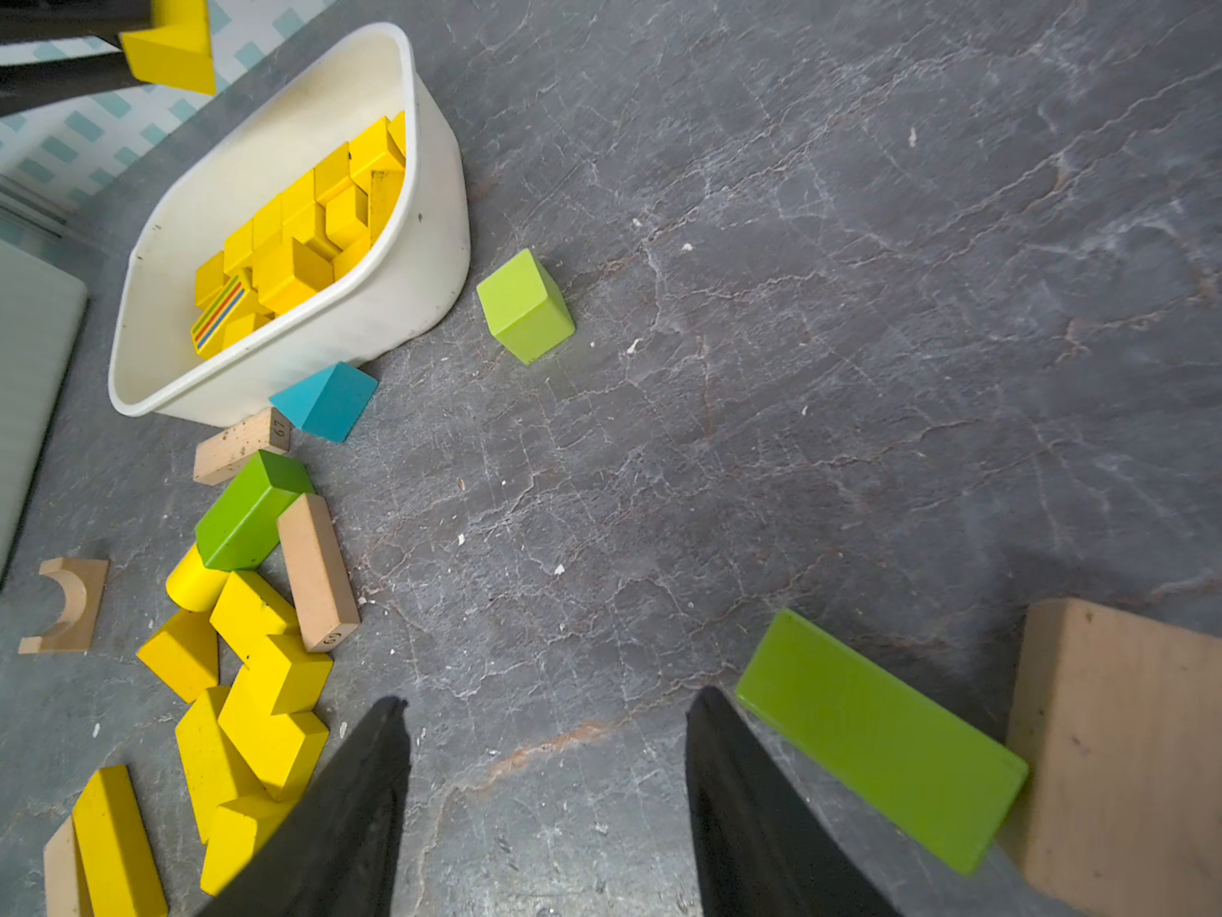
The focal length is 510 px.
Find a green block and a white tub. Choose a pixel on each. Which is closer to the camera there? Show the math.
Green block: at (922, 766), depth ≈ 12.5 cm
White tub: at (397, 294), depth ≈ 25.0 cm
Comparison: 12.5 < 25.0
Closer: green block
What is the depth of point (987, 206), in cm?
17.7
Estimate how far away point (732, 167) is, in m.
0.23
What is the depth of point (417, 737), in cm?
22.5
